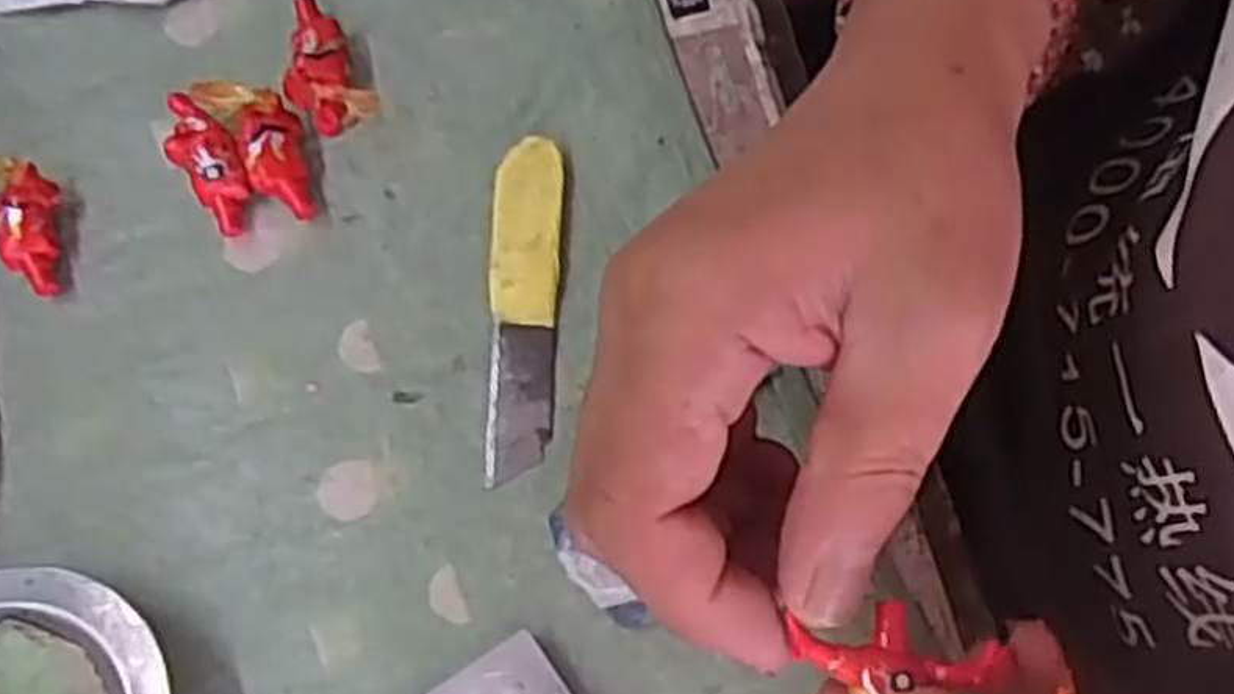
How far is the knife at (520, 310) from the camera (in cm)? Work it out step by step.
Edges: (533, 135), (513, 479)
True size across the line of sight ≈ 10.1 cm
Apparent size = √((533 − 513)² + (479 − 135)²) = 345 px
Focal length ≈ 1180 px
Distance = focal length × true size / apparent size = 1180 × 10.1 / 345 = 34.5 cm
